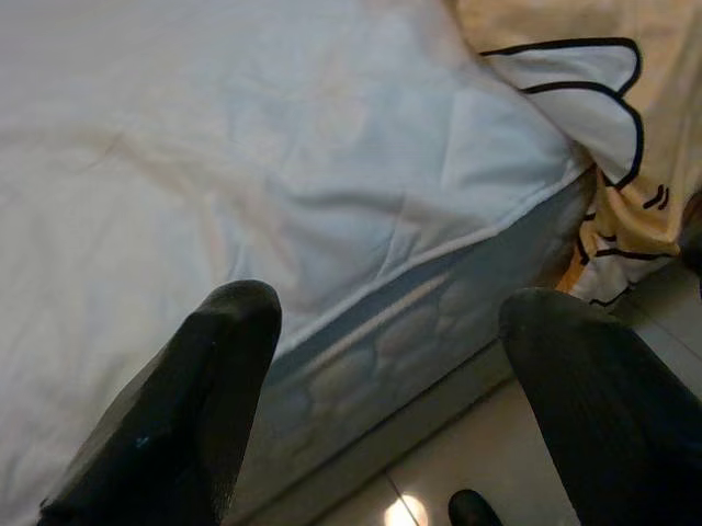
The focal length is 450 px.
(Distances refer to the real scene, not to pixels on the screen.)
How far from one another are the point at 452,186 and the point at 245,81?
0.180 m

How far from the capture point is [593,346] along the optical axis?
72mm

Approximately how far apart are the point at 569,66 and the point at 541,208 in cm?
10.8

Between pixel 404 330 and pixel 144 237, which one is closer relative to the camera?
pixel 144 237

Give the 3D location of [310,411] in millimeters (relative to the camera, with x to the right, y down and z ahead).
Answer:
(-41, 130, 395)

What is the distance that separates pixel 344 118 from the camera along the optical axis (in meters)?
0.311

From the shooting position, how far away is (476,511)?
667mm

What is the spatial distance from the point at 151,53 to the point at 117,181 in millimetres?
142

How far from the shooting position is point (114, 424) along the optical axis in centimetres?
5.9

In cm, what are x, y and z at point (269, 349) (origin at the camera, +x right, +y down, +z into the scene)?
(-2.0, 1.9, 10.1)

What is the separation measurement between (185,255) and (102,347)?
3.01 inches

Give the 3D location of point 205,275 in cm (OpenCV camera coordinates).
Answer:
(-9.9, 0.7, 29.0)

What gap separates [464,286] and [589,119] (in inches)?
6.33

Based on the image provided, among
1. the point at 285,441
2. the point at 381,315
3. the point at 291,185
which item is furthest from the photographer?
the point at 285,441

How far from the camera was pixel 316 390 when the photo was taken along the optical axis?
1.222ft

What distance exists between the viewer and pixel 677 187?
337 millimetres

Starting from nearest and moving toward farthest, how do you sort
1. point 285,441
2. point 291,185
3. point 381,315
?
1. point 291,185
2. point 381,315
3. point 285,441

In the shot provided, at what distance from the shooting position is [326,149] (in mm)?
303

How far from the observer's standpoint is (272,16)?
0.375 m

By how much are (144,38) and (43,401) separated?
0.318m

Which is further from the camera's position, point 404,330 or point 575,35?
point 404,330

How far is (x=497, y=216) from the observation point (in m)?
0.314
